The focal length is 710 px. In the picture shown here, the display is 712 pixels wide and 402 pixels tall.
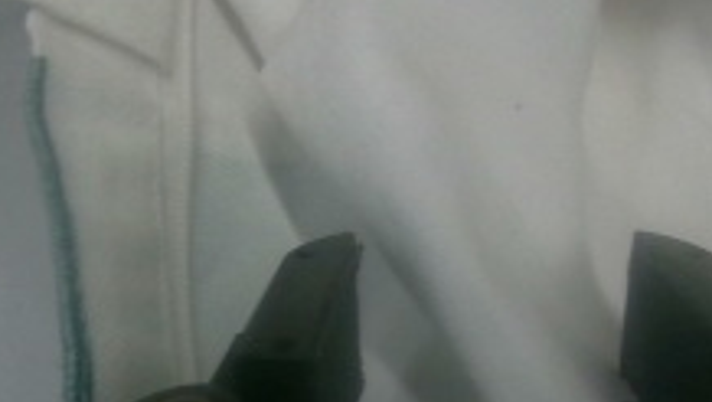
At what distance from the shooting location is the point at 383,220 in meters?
0.126

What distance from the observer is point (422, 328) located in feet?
0.395

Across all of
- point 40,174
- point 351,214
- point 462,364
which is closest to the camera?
point 462,364

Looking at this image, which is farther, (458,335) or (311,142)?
(311,142)

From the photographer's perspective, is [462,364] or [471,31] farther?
[471,31]

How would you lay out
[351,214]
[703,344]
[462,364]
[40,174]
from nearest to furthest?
1. [703,344]
2. [462,364]
3. [351,214]
4. [40,174]

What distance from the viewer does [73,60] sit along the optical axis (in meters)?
0.172

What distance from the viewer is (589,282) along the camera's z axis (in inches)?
4.84

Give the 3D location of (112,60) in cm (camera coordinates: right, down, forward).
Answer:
(-5.5, -3.2, 17.2)

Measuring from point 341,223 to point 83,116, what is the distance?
0.231 ft

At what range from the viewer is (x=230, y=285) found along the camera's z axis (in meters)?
0.141

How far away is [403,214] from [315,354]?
2.06 inches

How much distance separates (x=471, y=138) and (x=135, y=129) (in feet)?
0.256

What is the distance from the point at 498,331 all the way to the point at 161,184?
8.3 cm

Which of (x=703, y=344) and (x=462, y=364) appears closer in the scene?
(x=703, y=344)

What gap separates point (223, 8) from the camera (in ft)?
0.565

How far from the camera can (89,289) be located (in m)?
0.144

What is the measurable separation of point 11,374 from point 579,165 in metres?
0.124

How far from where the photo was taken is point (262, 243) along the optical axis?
0.473 feet

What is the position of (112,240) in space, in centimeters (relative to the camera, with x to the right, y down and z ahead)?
(-4.9, 0.8, 15.0)

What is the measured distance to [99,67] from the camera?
6.75 inches

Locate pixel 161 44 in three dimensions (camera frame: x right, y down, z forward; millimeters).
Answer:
(-44, -36, 171)

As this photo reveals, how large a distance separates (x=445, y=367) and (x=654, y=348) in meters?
0.037
